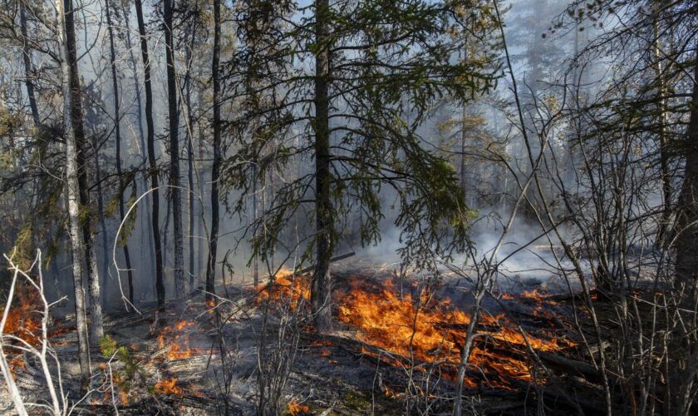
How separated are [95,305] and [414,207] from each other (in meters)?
7.62

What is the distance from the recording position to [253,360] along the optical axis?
21.9ft

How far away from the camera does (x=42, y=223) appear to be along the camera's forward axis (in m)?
9.45

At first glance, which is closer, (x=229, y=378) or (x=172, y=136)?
(x=229, y=378)

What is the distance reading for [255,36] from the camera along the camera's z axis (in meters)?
8.17

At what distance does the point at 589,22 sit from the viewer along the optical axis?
3300 centimetres

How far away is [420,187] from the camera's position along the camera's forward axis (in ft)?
22.0

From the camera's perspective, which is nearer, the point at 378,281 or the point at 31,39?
the point at 31,39

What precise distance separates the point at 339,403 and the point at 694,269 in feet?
14.8

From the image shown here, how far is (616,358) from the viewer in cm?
246

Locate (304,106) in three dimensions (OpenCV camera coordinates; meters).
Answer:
(-0.94, -2.13, 7.80)

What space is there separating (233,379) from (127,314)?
8171mm

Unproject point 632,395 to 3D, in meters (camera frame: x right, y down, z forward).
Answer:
(1.76, 1.16, 2.29)

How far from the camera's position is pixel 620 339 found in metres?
2.47

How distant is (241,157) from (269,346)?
3.45 meters

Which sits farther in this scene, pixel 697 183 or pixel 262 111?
pixel 262 111

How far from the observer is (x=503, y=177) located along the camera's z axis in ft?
84.1

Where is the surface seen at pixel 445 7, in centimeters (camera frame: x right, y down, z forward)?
(175, -362, 667)

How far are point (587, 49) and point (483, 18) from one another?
82.0 inches

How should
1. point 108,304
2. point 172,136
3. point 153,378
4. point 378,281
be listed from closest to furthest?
1. point 153,378
2. point 172,136
3. point 378,281
4. point 108,304

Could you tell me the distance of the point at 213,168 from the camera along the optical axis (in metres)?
10.1

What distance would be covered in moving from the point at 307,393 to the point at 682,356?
4795 millimetres

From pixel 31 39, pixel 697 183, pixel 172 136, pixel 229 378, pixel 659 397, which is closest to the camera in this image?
pixel 229 378
